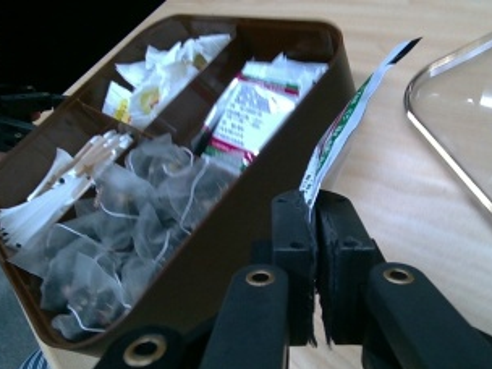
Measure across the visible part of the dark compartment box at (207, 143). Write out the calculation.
Physical size: about 25.6 cm
Edges: (26, 314), (331, 26)
Size in the image = sqrt((331 - 26)^2 + (314 - 26)^2) = 419 px
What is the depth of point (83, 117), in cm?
34.7
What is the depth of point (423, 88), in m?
0.257
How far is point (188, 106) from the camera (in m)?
0.289
